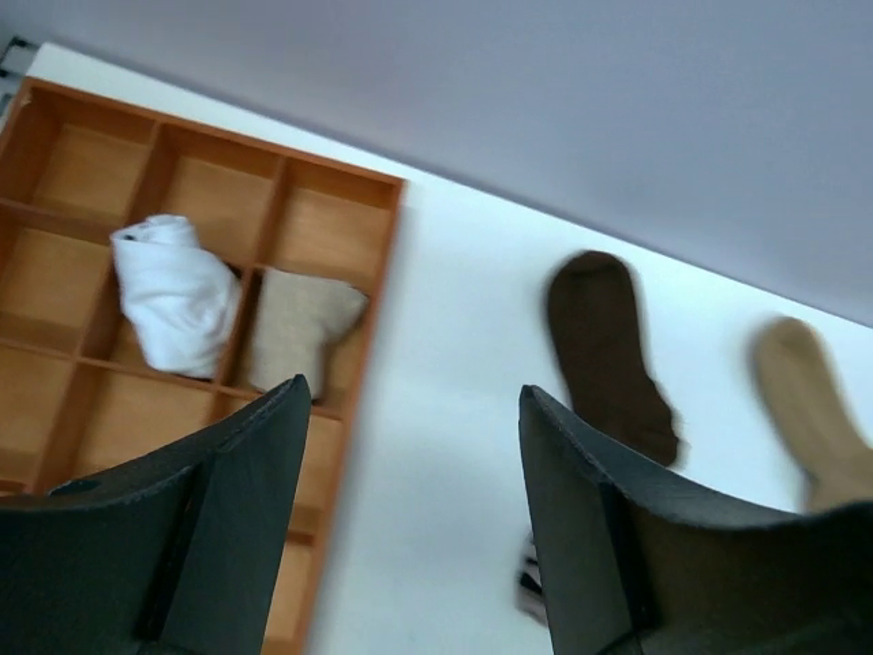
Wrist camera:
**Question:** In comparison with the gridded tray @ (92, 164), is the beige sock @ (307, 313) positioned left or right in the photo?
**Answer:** Right

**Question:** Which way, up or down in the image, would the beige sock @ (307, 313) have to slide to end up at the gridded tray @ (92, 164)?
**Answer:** Up

